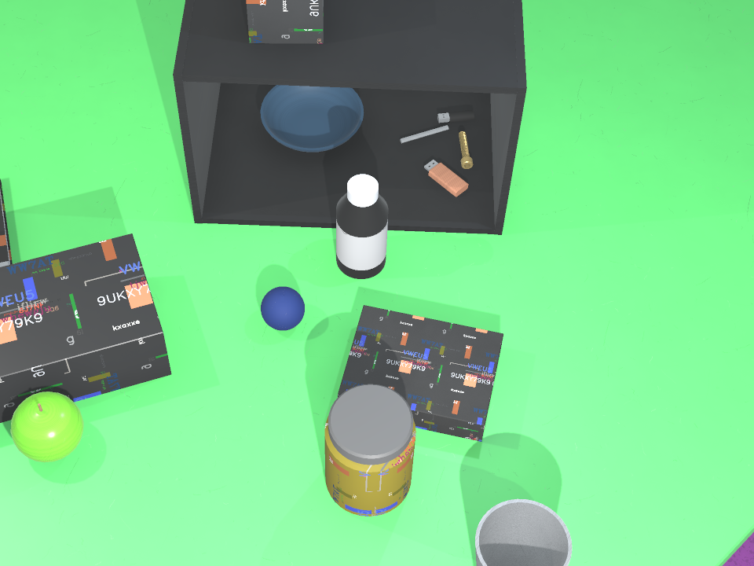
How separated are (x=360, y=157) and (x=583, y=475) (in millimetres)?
426

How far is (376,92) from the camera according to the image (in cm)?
142.7

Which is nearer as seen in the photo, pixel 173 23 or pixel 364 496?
pixel 364 496

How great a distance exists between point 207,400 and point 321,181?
0.928 feet

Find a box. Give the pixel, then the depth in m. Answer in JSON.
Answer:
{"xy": [427, 368], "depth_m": 1.189}

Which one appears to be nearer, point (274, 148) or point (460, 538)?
point (460, 538)

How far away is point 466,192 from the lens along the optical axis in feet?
4.414

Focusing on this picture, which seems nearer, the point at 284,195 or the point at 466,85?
the point at 466,85

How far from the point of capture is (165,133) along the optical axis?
1.394 m

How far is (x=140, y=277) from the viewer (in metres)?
1.190

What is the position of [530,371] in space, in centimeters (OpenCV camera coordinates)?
(14.8, 8.5, 122.7)

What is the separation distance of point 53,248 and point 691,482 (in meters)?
0.667

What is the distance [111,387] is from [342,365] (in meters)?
0.219

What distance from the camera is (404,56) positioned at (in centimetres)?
116.9

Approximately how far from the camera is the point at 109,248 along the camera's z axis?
47.59 inches

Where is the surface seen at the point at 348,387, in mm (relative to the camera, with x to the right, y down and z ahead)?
(-26, 96, 1174)

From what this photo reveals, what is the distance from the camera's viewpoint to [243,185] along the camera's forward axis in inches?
52.89

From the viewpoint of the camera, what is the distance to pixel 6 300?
1171 mm
